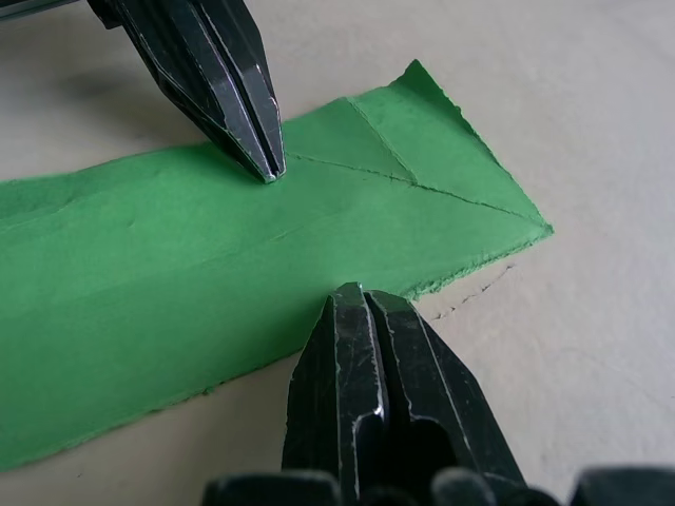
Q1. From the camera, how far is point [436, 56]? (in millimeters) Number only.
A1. 166

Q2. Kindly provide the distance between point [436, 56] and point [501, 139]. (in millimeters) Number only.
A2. 50

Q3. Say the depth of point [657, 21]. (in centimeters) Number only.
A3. 19.4

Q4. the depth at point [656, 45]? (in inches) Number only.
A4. 7.2

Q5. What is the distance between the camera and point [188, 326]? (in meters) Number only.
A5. 0.100

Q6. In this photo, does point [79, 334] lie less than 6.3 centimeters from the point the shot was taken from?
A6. No.

